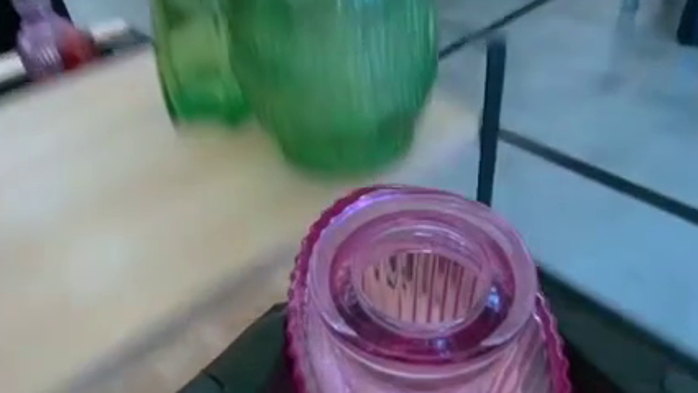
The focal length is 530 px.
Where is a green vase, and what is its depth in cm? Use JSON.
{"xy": [332, 15], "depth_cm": 15.9}
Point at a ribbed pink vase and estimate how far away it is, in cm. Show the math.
Pixel: (427, 352)
Opposite edges: (293, 364), (565, 364)
Size in pixels = 565 - 293 = 272 px
True size: about 4.2 cm
Distance from the camera = focal length * true size / size in pixels = 530 * 4.2 / 272 = 8.2 cm
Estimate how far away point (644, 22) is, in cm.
257.8
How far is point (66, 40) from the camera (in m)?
0.39
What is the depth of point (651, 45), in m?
2.39
